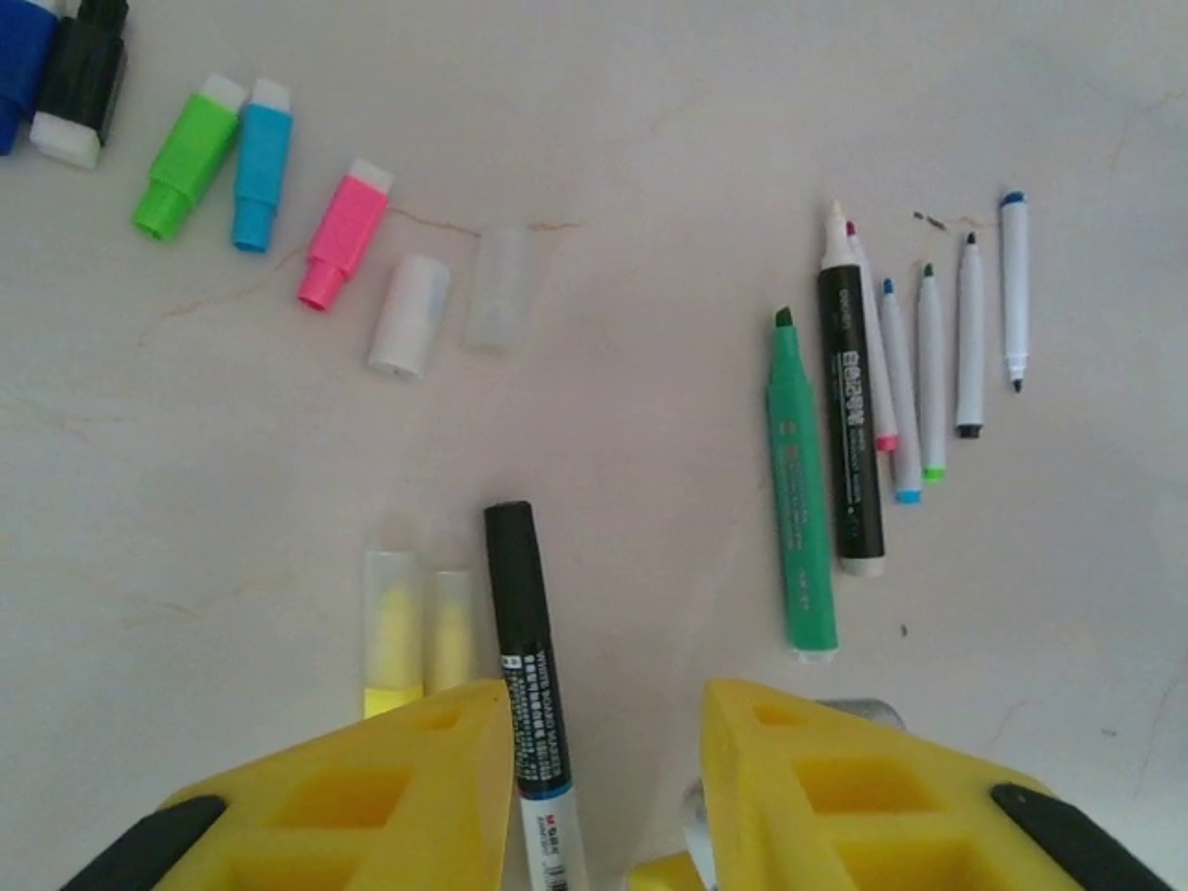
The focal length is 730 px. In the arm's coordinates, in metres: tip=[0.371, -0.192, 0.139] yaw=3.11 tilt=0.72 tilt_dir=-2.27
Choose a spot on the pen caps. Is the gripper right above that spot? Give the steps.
Pen caps: at (344, 232)
Spot straight below the gripper: (405, 614)
Offset right in the image ≈ -0.018 m
Offset up in the image ≈ 0.099 m
Image right, in the arm's axes = (cos(yaw), sin(yaw)) = (cos(3.11), sin(3.11)) = (-1.000, 0.032)
Image up, in the arm's axes = (-sin(yaw), cos(yaw)) = (-0.032, -1.000)
Move = offset right * image right + offset up * image up = -0.018 * (-1.000, 0.032) + 0.099 * (-0.032, -1.000) = (0.015, -0.100) m
Goal = tip + move = (0.371, -0.192) + (0.015, -0.100) = (0.386, -0.292) m
Distance to move = sqrt(0.015^2 + (-0.100)^2) = 0.101 m
Lined up (within 0.02 m)? 0.101 >= 0.02, so no
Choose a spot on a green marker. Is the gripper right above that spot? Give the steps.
Green marker: at (799, 492)
Spot straight below the gripper: (405, 614)
Offset right in the image ≈ 0.133 m
Offset up in the image ≈ 0.032 m
Image right, in the arm's axes = (cos(yaw), sin(yaw)) = (cos(3.11), sin(3.11)) = (-1.000, 0.032)
Image up, in the arm's axes = (-sin(yaw), cos(yaw)) = (-0.032, -1.000)
Move = offset right * image right + offset up * image up = 0.133 * (-1.000, 0.032) + 0.032 * (-0.032, -1.000) = (-0.134, -0.028) m
Goal = tip + move = (0.371, -0.192) + (-0.134, -0.028) = (0.237, -0.220) m
Distance to move = sqrt((-0.134)^2 + (-0.028)^2) = 0.137 m
Lined up (within 0.02 m)? 0.137 >= 0.02, so no
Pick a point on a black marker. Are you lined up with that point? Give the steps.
Black marker: at (852, 418)
Spot straight below the gripper: (405, 614)
Offset right in the image ≈ 0.157 m
Offset up in the image ≈ 0.059 m
Image right, in the arm's axes = (cos(yaw), sin(yaw)) = (cos(3.11), sin(3.11)) = (-1.000, 0.032)
Image up, in the arm's axes = (-sin(yaw), cos(yaw)) = (-0.032, -1.000)
Move = offset right * image right + offset up * image up = 0.157 * (-1.000, 0.032) + 0.059 * (-0.032, -1.000) = (-0.159, -0.054) m
Goal = tip + move = (0.371, -0.192) + (-0.159, -0.054) = (0.212, -0.246) m
Distance to move = sqrt((-0.159)^2 + (-0.054)^2) = 0.168 m
Lined up (within 0.02 m)? 0.168 >= 0.02, so no
